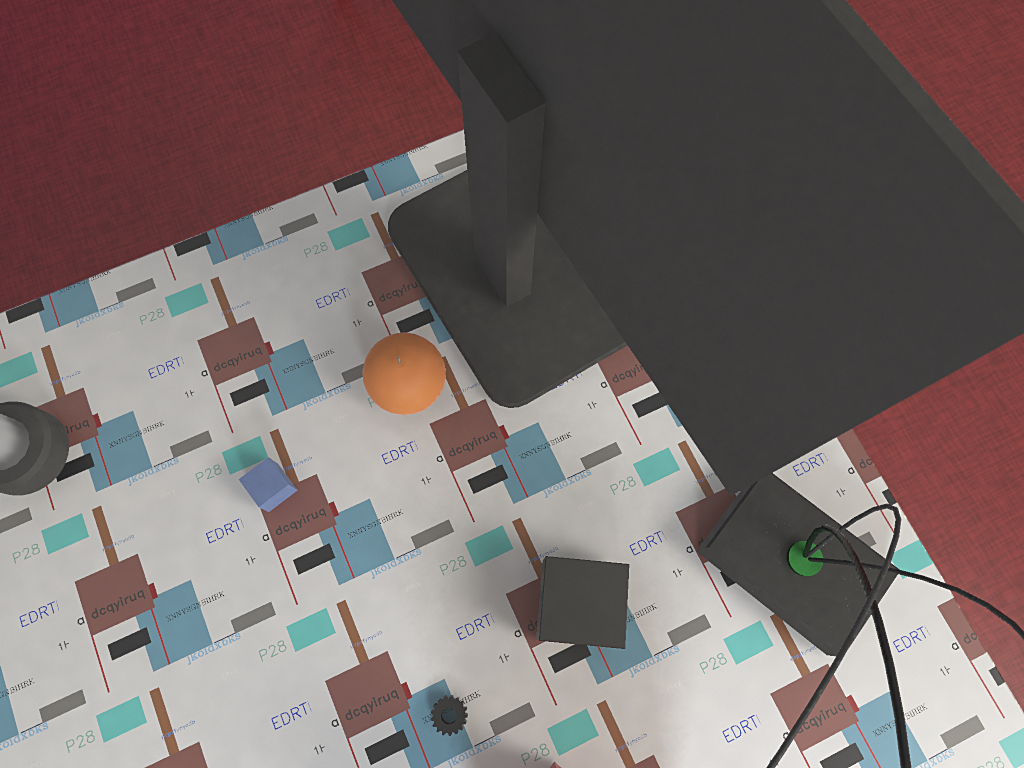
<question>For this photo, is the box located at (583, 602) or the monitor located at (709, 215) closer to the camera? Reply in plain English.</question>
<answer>Depth-wise, of the box located at (583, 602) and the monitor located at (709, 215), the nearer is the monitor.</answer>
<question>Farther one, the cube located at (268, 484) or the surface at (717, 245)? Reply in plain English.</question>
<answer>Of the pair the cube located at (268, 484) and the surface at (717, 245), the one farther out is the cube located at (268, 484).</answer>
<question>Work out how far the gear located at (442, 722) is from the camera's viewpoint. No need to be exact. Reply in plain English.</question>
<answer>The estimated depth of the gear located at (442, 722) from the camera is 599 mm.</answer>
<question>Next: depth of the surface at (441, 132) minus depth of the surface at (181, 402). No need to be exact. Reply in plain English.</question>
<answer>The extra depth of the surface at (441, 132) over the surface at (181, 402) is 883 mm.</answer>
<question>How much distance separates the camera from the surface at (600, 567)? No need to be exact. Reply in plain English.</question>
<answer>The depth of the surface at (600, 567) is 591 mm.</answer>
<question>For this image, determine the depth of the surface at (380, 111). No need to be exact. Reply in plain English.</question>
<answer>The depth of the surface at (380, 111) is 1577 mm.</answer>
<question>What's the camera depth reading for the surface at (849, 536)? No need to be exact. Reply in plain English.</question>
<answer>In this image, the depth of the surface at (849, 536) is roughly 618 mm.</answer>
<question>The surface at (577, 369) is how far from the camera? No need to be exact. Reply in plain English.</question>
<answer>The camera is separated from the surface at (577, 369) by 682 mm.</answer>
